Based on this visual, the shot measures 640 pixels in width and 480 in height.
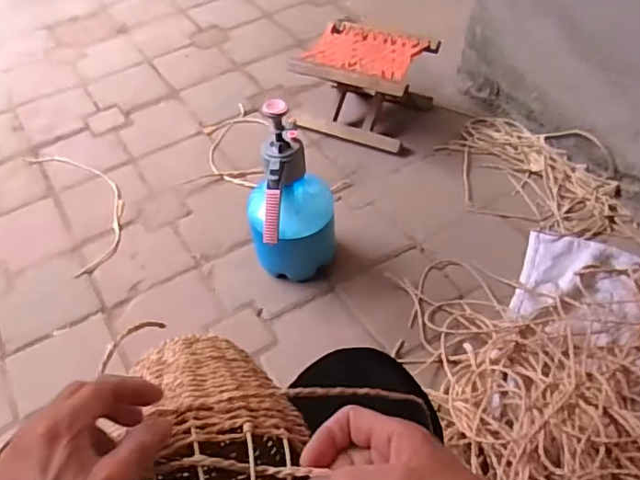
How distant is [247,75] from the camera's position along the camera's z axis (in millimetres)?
1662

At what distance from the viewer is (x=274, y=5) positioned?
6.810ft

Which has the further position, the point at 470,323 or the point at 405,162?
the point at 405,162

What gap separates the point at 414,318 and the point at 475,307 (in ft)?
0.403

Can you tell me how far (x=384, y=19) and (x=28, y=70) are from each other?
53.77 inches

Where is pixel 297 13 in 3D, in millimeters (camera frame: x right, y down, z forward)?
(-76, -730, 1910)

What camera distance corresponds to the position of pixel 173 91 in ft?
5.364

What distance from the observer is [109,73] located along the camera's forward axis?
173.0 centimetres

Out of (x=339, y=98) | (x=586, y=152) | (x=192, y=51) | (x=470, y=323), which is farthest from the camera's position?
(x=192, y=51)

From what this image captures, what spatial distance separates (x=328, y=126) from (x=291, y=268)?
507 mm

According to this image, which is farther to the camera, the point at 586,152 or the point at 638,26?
the point at 586,152

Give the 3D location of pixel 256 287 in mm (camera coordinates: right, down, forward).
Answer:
(-127, 94, 1132)

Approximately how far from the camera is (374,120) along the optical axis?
145.4cm

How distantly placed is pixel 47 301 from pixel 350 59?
2.820 feet

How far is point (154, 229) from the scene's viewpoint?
4.197ft

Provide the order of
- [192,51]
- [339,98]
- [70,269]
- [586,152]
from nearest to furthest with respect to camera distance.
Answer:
1. [70,269]
2. [586,152]
3. [339,98]
4. [192,51]

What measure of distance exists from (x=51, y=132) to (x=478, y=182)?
1118 millimetres

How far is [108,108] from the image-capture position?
1621 millimetres

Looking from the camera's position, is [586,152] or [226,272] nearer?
[226,272]

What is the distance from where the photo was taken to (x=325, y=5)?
1930mm

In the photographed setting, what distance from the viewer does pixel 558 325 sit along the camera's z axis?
1.049 meters

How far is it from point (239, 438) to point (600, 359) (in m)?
0.847

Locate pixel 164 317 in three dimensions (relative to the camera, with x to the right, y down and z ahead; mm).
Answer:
(-296, 148, 1072)
